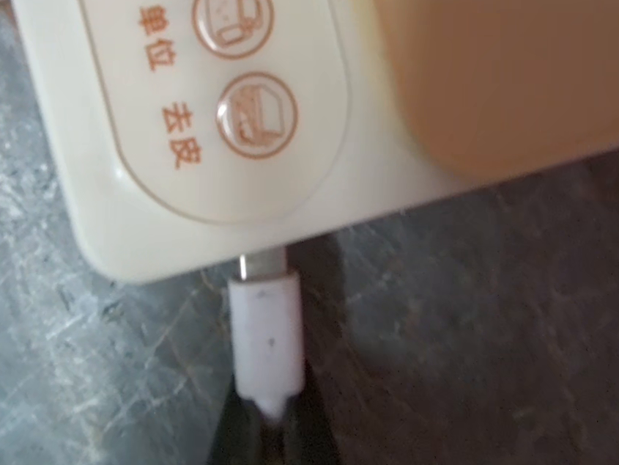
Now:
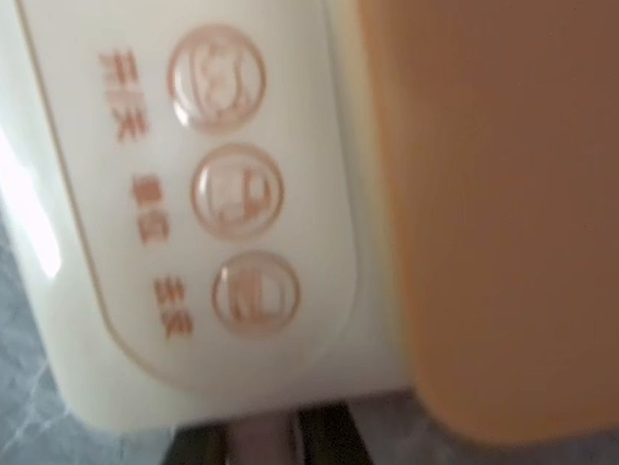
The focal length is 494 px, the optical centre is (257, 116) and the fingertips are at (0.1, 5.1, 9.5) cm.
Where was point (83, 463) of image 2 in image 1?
[182, 455]
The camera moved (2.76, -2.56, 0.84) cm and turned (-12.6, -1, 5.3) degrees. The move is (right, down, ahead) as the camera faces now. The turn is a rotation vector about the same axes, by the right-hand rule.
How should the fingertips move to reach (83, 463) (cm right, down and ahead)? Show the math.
Same point in image 1: (182, 455)
Lens distortion: small
Corrected for the turn = (182, 455) rotated by (12.6, 1, -5.3) degrees = (222, 318)
Disparity in y = 318 - 463 = -145 px
Pixels from centre = 318 - 116 = 202 px
Depth = (focal length * move down - pixels from centre * move ahead) / disparity = (494 * (-2.56) - 202 * 0.84) / (-145) = (-1264.64 - 169.68) / (-145) = -1434.32 / (-145) = 9.9 cm
Right of the camera: about -3.5 cm
Down from the camera: about 6.5 cm
From the fingertips = (right, down, depth) - fingertips = (-3.5, 6.5, 9.9) - (0.1, 5.1, 9.5) = (-3.6, 1.4, 0.4) cm
Between the fingers? maybe
